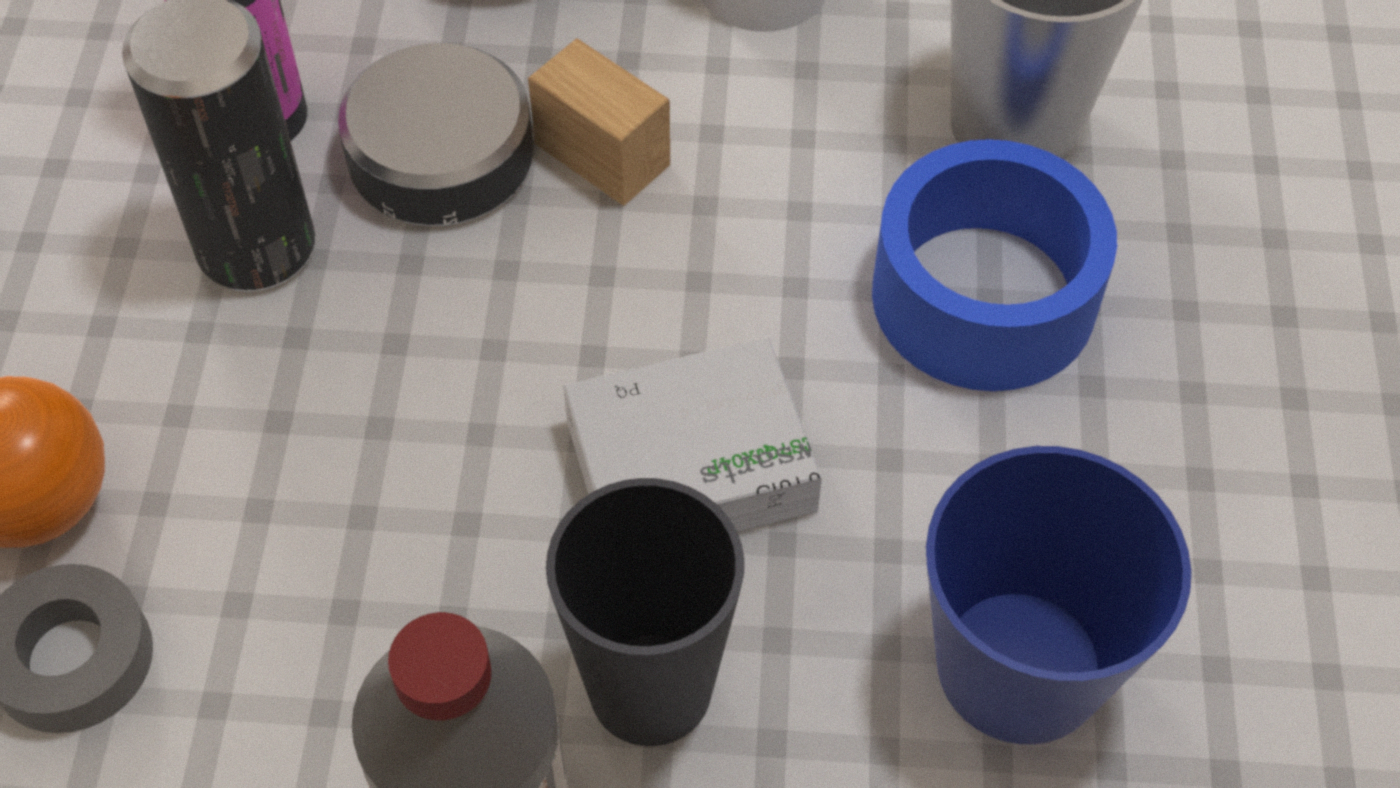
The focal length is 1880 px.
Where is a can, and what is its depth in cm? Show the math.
Position in the image: (436, 134)
Opposite edges: (343, 147), (530, 121)
Span in pixels = √((530 - 343)² + (147 - 121)²) = 189 px
Physical span ≈ 8.3 cm
Distance = focal length · physical span / span in pixels = 1880 · 8.3 / 189 = 82.6 cm
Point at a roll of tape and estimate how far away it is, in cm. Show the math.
Position in the image: (1010, 205)
Opposite edges: (968, 388), (1017, 143)
Span in pixels = √((1017 - 968)² + (388 - 143)²) = 250 px
Physical span ≈ 10.8 cm
Distance = focal length · physical span / span in pixels = 1880 · 10.8 / 250 = 81.2 cm
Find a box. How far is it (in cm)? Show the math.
Position in the image: (701, 432)
Opposite edges: (583, 474), (800, 422)
Span in pixels = √((800 - 583)² + (474 - 422)²) = 223 px
Physical span ≈ 8.9 cm
Distance = focal length · physical span / span in pixels = 1880 · 8.9 / 223 = 75.0 cm
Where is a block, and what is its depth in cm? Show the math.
Position in the image: (600, 121)
Opposite edges: (533, 73), (667, 167)
Span in pixels = √((667 - 533)² + (167 - 73)²) = 164 px
Physical span ≈ 7.4 cm
Distance = focal length · physical span / span in pixels = 1880 · 7.4 / 164 = 84.8 cm
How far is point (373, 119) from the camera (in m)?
0.829
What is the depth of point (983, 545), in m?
0.708
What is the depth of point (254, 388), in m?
0.794
